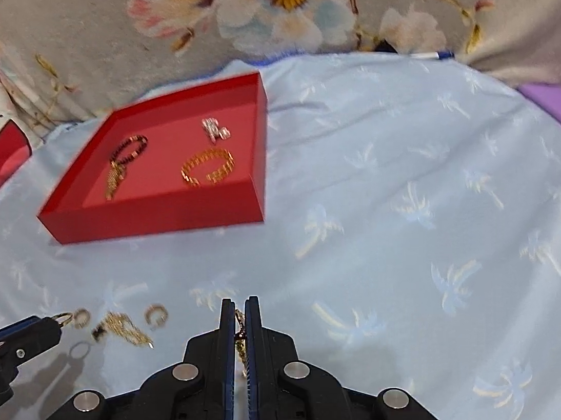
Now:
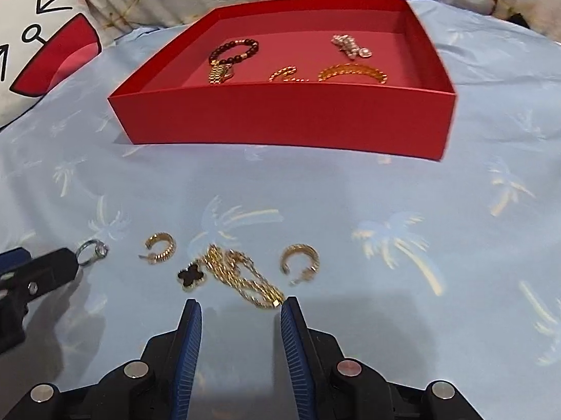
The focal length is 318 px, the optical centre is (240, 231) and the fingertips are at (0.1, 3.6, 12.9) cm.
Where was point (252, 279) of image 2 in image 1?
[131, 330]
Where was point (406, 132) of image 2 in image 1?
[234, 208]
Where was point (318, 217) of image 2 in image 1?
[170, 284]
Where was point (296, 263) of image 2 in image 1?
[154, 316]
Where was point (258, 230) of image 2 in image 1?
[134, 298]
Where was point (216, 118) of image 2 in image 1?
[107, 224]
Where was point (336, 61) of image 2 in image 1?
[200, 147]
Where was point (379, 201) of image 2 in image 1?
[211, 265]
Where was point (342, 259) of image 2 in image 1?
[182, 309]
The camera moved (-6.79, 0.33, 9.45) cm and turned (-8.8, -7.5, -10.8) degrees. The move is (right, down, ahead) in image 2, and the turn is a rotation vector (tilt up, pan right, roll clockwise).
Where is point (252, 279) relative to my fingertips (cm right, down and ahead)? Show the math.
Same point in image 1: (131, 330)
Lens distortion: too large to triangulate
Estimated depth ≈ 14.7 cm
Right of the camera = (x - centre x) · depth / focal length = (252 - 240) · 14.7 / 318 = 0.6 cm
Down from the camera = (y - centre y) · depth / focal length = (279 - 231) · 14.7 / 318 = 2.2 cm
From the fingertips = (right, down, depth) - fingertips = (0.6, 2.2, 14.7) - (0.1, 3.6, 12.9) = (0.5, -1.4, 1.8) cm
Is that point where the fingertips would close? no
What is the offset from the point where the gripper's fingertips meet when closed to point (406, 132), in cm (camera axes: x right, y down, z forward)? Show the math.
Same point in image 1: (234, 208)
Lens distortion: too large to triangulate
Estimated depth ≈ 16.5 cm
Right of the camera ≈ 9.9 cm
Down from the camera ≈ -5.9 cm
From the fingertips = (right, down, depth) - fingertips = (9.9, -5.9, 16.5) - (0.1, 3.6, 12.9) = (9.8, -9.5, 3.6) cm
Is that point where the fingertips would close? no
